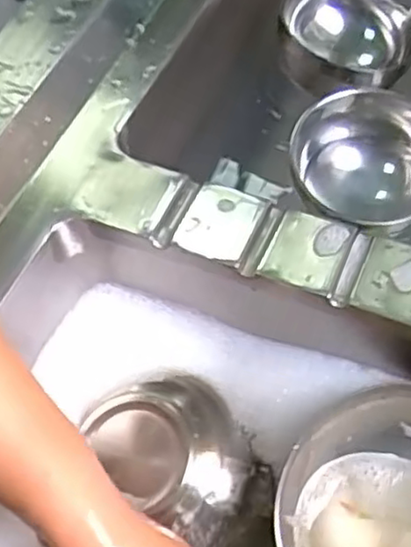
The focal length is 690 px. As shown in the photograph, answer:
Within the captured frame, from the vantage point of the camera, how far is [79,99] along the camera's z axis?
46.2 centimetres

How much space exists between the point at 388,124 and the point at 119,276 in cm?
24.2

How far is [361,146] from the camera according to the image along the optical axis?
55.1 cm

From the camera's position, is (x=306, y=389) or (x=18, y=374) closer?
(x=18, y=374)

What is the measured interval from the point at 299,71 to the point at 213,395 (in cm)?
29.0

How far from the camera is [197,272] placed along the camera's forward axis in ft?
1.359

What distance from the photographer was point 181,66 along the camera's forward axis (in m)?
0.623

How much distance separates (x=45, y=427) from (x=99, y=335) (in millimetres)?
141

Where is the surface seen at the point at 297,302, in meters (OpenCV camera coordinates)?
(0.054, 0.017, 0.398)

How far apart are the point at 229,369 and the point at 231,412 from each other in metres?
0.029

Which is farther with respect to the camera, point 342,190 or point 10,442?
point 342,190

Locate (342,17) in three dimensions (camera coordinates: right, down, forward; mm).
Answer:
(120, -218, 610)

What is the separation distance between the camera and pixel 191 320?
46.6cm

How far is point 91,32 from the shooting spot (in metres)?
0.480

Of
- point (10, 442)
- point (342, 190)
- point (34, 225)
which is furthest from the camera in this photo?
point (342, 190)

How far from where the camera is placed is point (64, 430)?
0.336 m

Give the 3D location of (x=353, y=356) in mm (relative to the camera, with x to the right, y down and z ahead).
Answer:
(93, 52, 423)

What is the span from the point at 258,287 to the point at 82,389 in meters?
0.139

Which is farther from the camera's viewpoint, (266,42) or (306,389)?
(266,42)

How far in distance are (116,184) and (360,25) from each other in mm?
309

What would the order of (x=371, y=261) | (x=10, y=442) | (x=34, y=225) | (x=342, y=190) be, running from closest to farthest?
(x=10, y=442)
(x=371, y=261)
(x=34, y=225)
(x=342, y=190)

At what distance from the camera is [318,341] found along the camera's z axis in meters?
0.430

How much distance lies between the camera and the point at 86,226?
0.417 m
